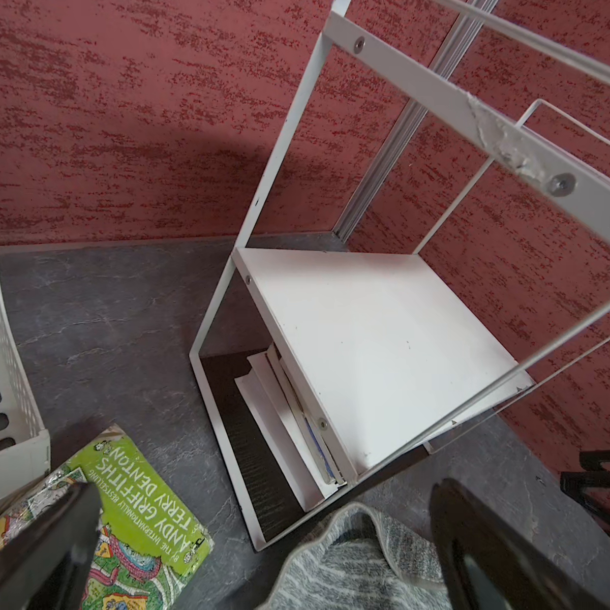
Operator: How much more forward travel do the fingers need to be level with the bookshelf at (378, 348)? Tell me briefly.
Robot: Close to 188 mm.
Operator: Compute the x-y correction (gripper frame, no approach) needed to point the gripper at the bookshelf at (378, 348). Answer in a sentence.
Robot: It's 100 mm to the right and 81 mm down.
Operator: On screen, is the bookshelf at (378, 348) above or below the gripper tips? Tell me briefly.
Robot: The bookshelf at (378, 348) appears above the gripper tips in the 2D image.
